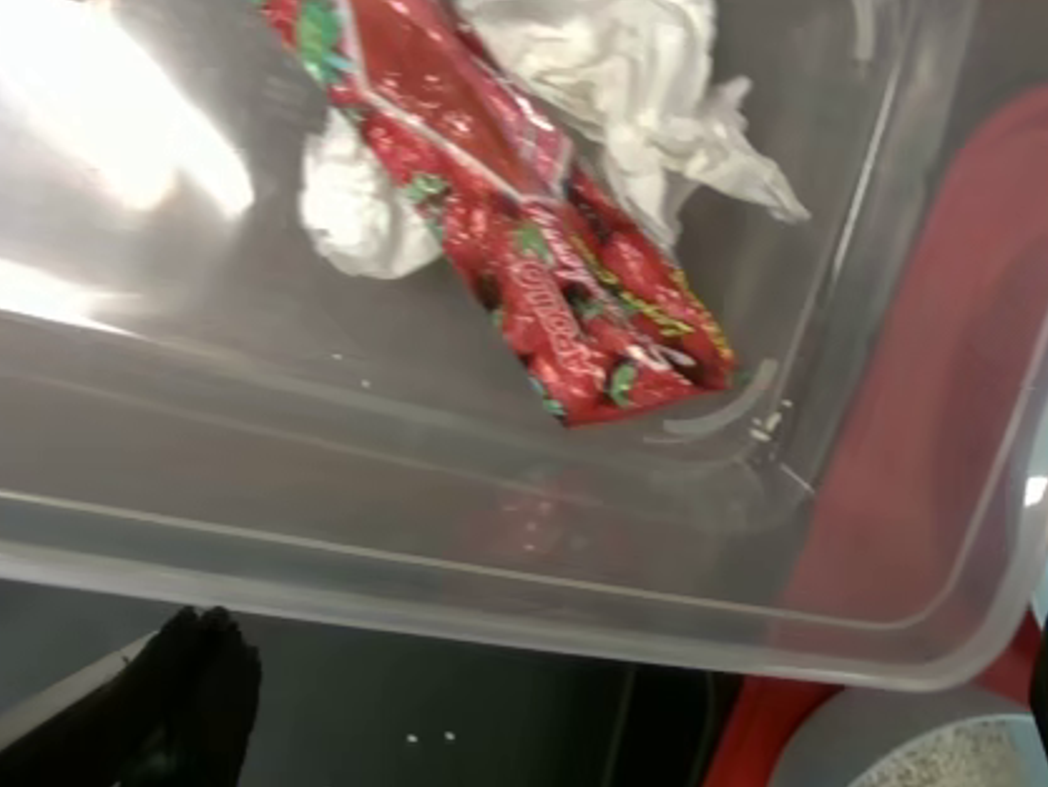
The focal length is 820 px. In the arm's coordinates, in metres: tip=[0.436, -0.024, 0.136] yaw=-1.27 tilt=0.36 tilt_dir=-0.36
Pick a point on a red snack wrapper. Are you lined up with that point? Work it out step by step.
Red snack wrapper: pixel (606, 325)
Going straight down, the gripper lands at: (531, 400)
Gap right in the image ≈ 0.017 m
Gap up in the image ≈ 0.023 m
Image right, in the arm's axes = (cos(yaw), sin(yaw)) = (cos(-1.27), sin(-1.27)) = (0.296, -0.955)
Image up, in the arm's axes = (-sin(yaw), cos(yaw)) = (0.955, 0.296)
Move = gap right * image right + gap up * image up = 0.017 * (0.296, -0.955) + 0.023 * (0.955, 0.296) = (0.027, -0.009) m
Goal = tip + move = (0.436, -0.024) + (0.027, -0.009) = (0.463, -0.033) m
Length of the move = sqrt(0.027^2 + (-0.009)^2) = 0.028 m
Lined up (within 0.02 m)? 0.028 >= 0.02, so no
